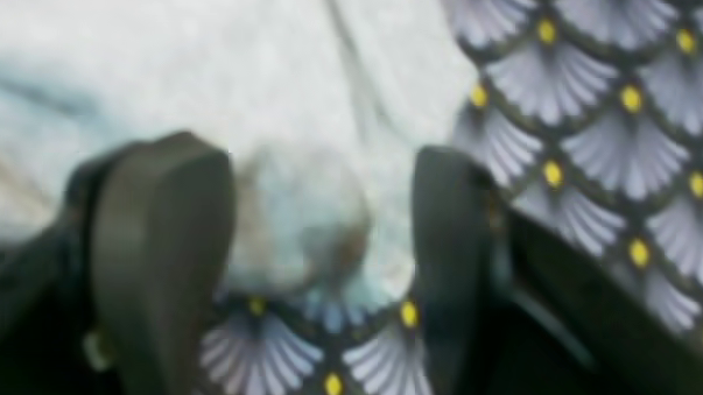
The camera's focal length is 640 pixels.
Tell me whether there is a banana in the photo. No, there is no banana in the photo.
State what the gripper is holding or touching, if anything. The gripper's dark fingers are open around a bunched part of the pale cloth and may be touching it, but a firm grip isn't visible.
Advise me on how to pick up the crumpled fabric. Pinch a raised fold of the pale fabric gently and lift it slowly, taking care not to catch the patterned surface beneath.
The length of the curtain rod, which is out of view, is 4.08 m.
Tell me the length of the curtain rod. The curtain rod is 4.08 m long.
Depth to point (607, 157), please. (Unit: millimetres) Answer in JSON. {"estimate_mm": 170}
